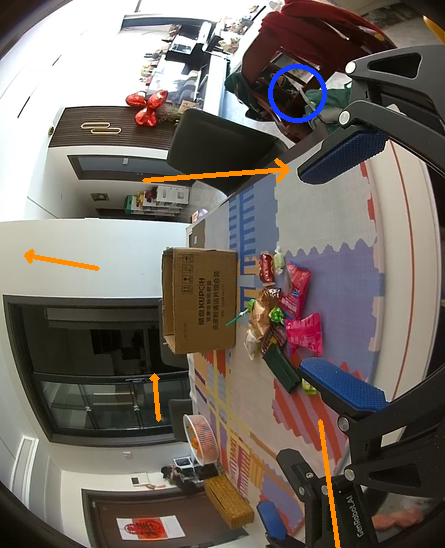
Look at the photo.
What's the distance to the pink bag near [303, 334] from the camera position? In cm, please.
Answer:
26.5 cm
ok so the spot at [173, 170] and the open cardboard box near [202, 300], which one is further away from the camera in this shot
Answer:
The spot at [173, 170]
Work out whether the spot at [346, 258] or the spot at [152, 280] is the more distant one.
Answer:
The spot at [152, 280]
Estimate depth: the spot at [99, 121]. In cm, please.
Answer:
172.3 cm
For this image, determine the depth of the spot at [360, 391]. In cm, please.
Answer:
6.3 cm
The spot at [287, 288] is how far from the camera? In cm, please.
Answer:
32.2 cm
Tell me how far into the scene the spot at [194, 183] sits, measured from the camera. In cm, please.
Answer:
339.4 cm
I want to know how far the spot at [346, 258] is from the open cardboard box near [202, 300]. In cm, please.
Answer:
30.5 cm
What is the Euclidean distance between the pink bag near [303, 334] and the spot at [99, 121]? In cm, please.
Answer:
302.3 cm
